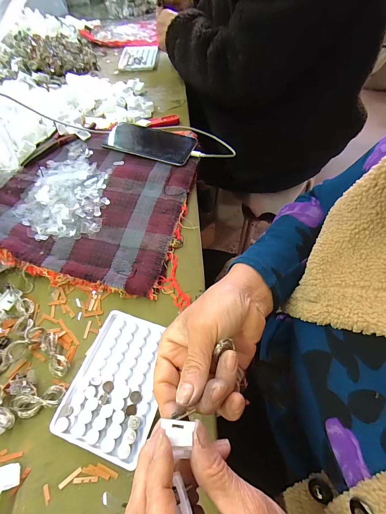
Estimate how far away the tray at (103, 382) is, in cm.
28.4
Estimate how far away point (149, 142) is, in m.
0.48
